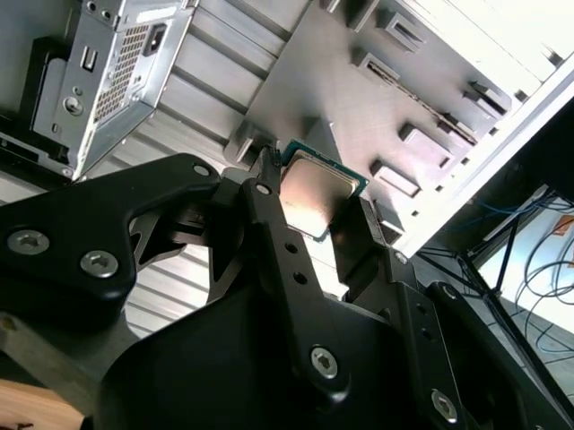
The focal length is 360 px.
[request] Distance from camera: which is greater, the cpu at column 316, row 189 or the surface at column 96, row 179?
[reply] the cpu at column 316, row 189
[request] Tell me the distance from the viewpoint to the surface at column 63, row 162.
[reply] 19.9 cm
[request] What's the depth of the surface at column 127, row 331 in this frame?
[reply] 7.0 cm
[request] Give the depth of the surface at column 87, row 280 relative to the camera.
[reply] 6.3 cm
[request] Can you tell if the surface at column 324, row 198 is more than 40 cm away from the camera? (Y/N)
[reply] N
